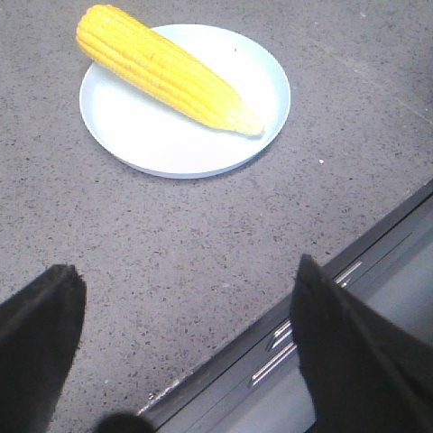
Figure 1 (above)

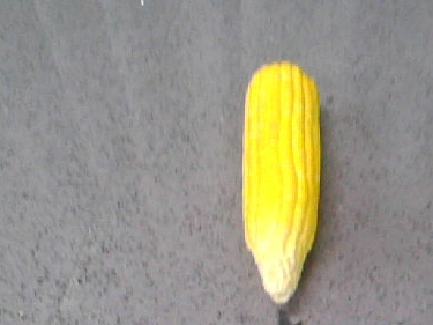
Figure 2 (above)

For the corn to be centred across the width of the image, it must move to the left.
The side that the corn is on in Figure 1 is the left.
